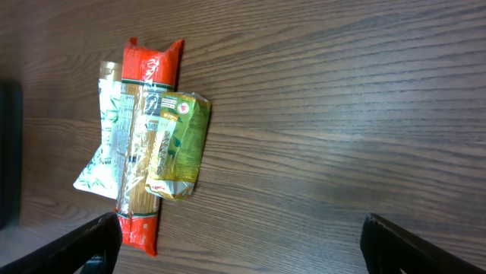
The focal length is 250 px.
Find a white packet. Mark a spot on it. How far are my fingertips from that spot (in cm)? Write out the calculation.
Where the fingertips would meet: pixel (240, 226), depth ≈ 9.5 cm
White packet: pixel (96, 181), depth ≈ 38.7 cm
Forward = object depth - fingertip depth = 38.7 - 9.5 = 29.2 cm
Right of the fingertips ≈ -22.7 cm
Down from the fingertips ≈ 3.7 cm
Distance = √(forward² + right² + down²) = √(29.2² + (-22.7)² + 3.7²) = 37.2 cm
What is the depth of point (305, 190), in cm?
27.2
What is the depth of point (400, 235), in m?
0.073
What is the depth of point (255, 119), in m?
0.300
